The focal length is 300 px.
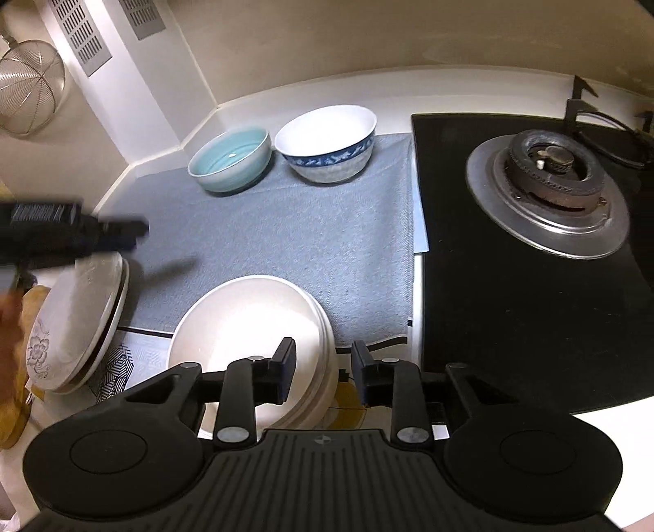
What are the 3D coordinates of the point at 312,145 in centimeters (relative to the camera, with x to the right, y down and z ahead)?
(-1.3, -15.9, 35.7)

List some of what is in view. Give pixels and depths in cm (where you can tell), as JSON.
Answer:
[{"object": "turquoise bowl", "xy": [230, 163]}, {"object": "steel burner", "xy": [547, 184], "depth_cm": 21.7}, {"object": "wire strainer", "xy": [29, 86]}, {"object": "floral plate", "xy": [73, 327], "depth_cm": 32.2}, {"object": "grey mat", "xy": [285, 228], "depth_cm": 32.0}]

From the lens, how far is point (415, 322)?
218mm

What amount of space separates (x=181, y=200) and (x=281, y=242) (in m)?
0.22

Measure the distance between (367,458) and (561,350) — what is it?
0.21 meters

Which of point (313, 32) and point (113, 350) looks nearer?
point (113, 350)

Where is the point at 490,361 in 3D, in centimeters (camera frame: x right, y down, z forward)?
(11.9, 6.2, 18.4)

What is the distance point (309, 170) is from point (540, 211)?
243mm

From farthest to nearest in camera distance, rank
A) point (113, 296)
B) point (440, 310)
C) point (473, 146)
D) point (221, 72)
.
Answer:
point (221, 72) > point (473, 146) > point (113, 296) > point (440, 310)

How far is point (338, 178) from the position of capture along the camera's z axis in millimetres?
326

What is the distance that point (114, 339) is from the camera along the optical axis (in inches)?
11.56

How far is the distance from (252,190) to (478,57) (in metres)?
0.43

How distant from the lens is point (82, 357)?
22.8 centimetres

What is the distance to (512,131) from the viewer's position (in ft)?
1.08

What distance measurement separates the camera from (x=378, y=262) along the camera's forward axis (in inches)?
10.29

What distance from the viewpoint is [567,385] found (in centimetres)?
15.3

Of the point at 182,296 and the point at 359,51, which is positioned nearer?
the point at 182,296

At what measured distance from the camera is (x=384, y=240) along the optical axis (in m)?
0.27
